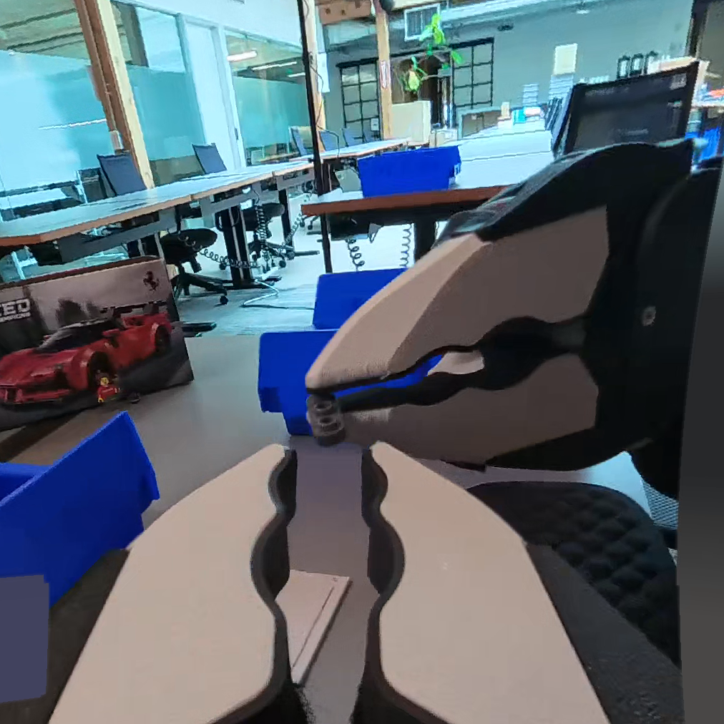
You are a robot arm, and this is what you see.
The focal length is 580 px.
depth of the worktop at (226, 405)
0.63 m.

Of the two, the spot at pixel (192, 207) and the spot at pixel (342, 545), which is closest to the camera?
The spot at pixel (342, 545).

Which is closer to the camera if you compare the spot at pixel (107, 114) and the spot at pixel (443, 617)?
The spot at pixel (443, 617).

